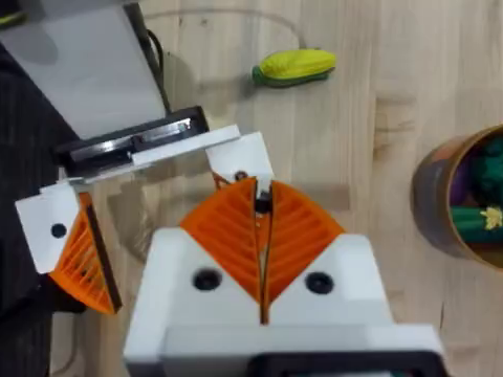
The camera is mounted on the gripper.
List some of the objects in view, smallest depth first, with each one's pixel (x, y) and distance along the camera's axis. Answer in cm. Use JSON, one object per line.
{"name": "purple toy vegetable", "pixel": [460, 185], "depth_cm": 39.8}
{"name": "yellow toy corn", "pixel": [280, 69], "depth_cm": 41.3}

